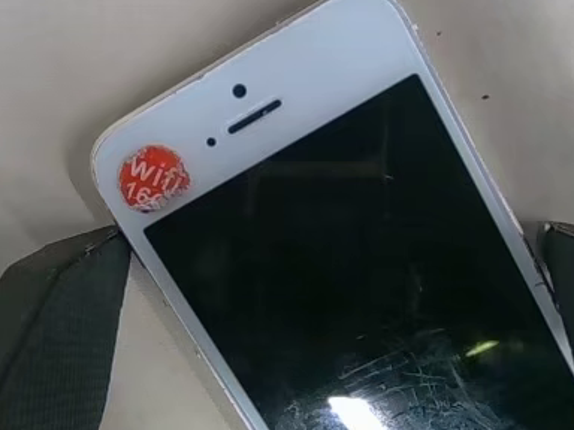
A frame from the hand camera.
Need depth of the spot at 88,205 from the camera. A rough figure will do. 10 cm
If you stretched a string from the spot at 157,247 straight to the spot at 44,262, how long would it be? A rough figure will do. 2 cm
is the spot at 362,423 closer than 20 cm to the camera Yes
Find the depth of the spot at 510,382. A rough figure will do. 10 cm
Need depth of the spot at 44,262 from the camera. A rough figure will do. 8 cm
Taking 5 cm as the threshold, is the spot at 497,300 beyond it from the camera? Yes
